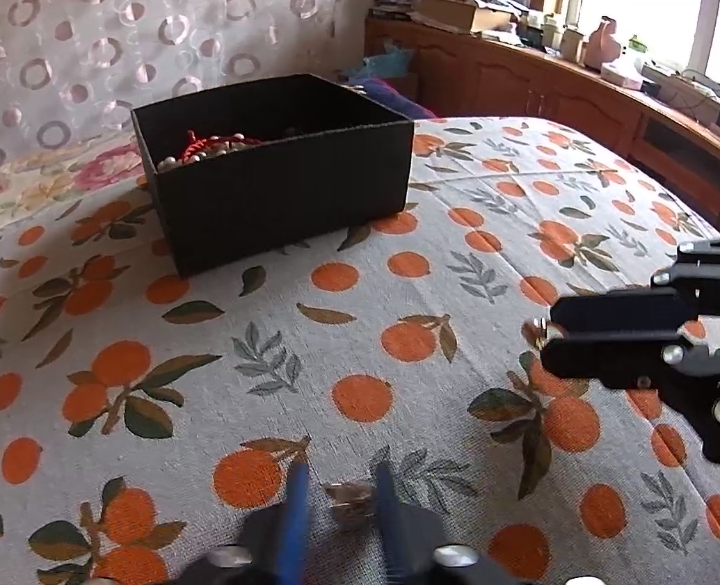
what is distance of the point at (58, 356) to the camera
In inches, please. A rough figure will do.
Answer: About 6 in.
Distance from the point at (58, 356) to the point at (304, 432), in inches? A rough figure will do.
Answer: About 5 in.
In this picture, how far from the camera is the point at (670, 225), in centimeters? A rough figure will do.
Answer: About 29 cm.
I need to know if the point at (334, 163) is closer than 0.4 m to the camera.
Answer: Yep.
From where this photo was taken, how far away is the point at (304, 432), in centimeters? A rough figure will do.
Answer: About 14 cm.
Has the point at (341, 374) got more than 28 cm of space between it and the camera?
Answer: Nope.
